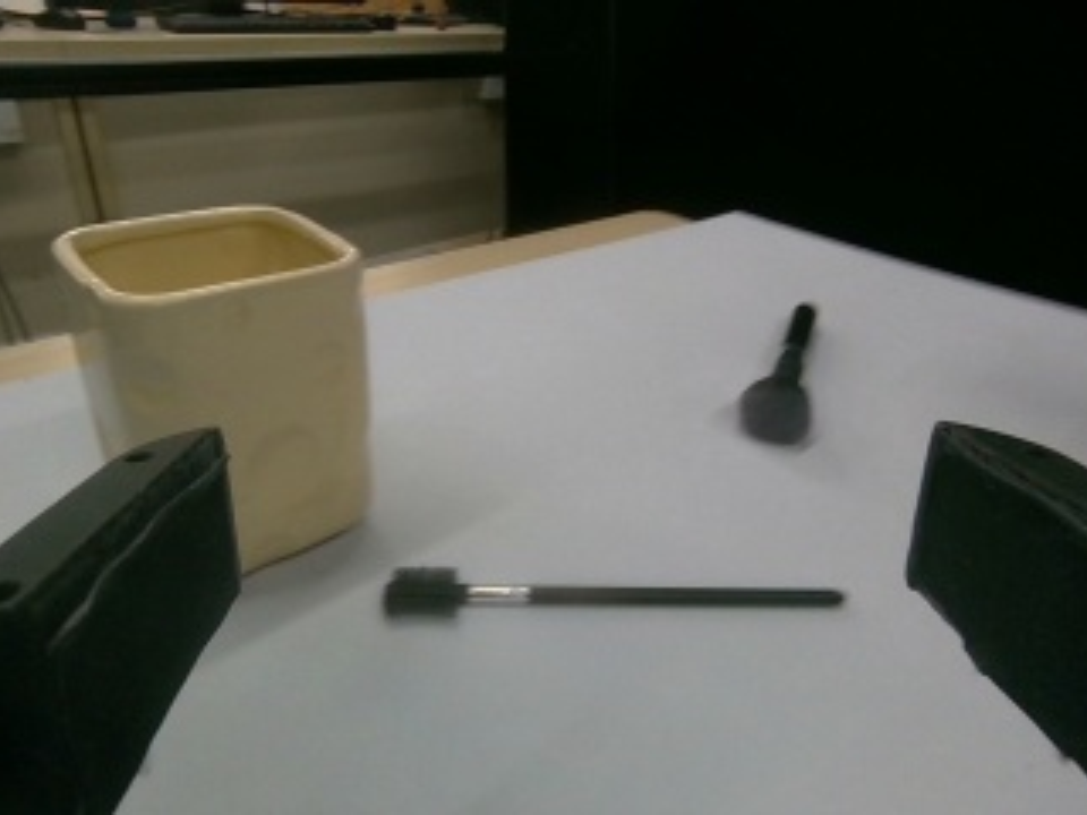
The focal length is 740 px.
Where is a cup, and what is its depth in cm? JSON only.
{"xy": [222, 371], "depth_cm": 21.6}
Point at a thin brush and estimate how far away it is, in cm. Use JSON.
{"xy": [596, 595], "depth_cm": 26.0}
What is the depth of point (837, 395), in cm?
39.9
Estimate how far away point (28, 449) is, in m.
0.322
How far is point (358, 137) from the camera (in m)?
1.635
